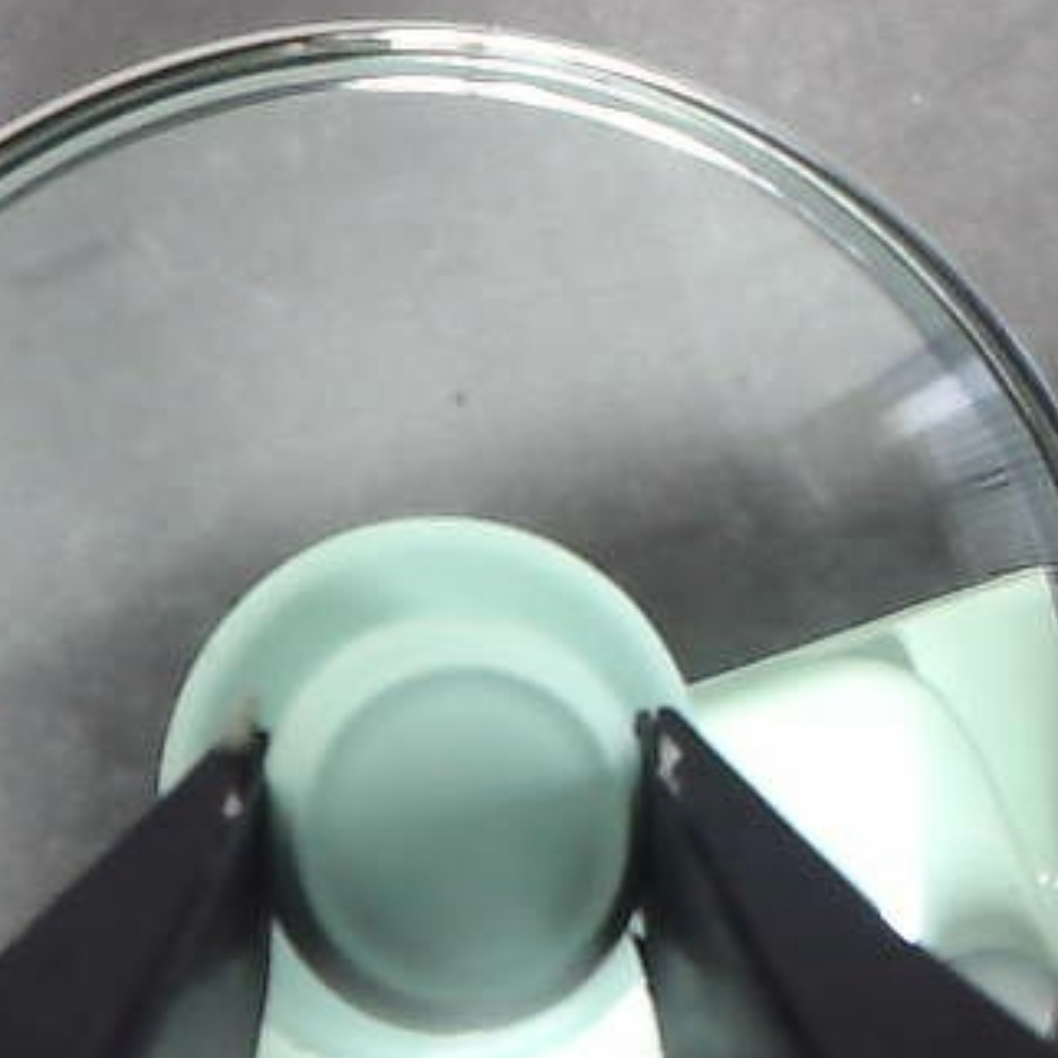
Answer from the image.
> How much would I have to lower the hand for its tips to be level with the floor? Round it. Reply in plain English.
The drop is 0.25 m.
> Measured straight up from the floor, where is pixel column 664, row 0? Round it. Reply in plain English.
It's 0.00 m up.
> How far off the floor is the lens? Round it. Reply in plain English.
It's 0.38 m up.
